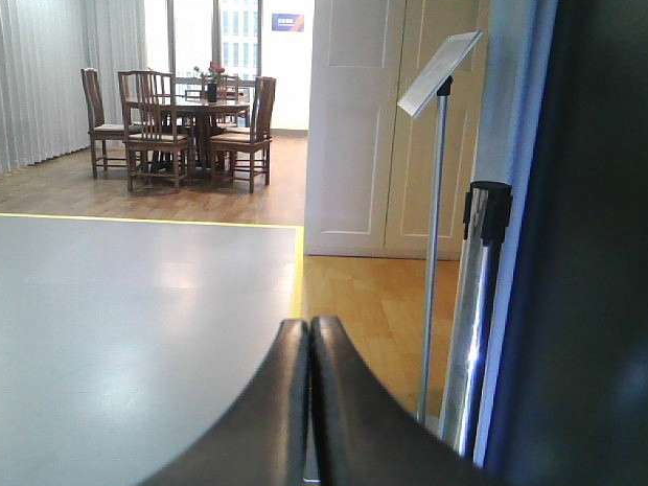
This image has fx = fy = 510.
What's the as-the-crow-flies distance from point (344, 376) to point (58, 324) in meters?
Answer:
2.4 m.
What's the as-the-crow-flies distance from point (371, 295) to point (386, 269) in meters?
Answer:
0.4 m.
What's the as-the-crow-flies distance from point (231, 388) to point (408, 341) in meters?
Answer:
0.8 m.
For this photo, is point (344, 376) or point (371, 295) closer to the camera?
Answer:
Point (344, 376).
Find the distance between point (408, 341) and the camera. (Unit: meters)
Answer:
2.2 m.
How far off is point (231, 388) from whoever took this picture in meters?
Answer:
1.8 m.
